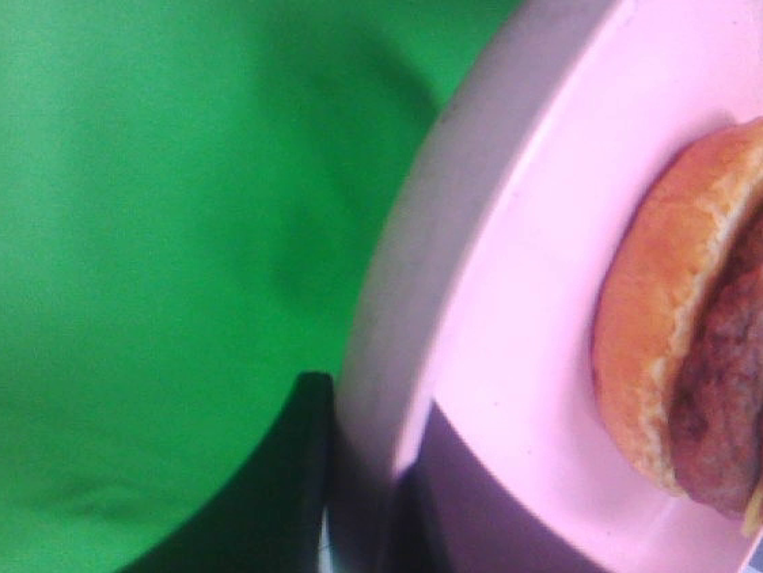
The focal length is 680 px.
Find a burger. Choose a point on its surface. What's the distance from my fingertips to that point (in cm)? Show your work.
Where the fingertips would meet: at (357, 424), depth ≈ 12.0 cm
Burger: at (691, 319), depth ≈ 14.1 cm
Forward = object depth − fingertip depth = 14.1 − 12.0 = 2.1 cm
Right of the fingertips ≈ 6.9 cm
Down from the fingertips ≈ -1.6 cm
Total distance = √(forward² + right² + down²) = √(2.1² + 6.9² + (-1.6)²) = 7.4 cm
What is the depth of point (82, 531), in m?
0.223
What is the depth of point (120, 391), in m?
0.216
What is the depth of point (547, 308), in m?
0.143
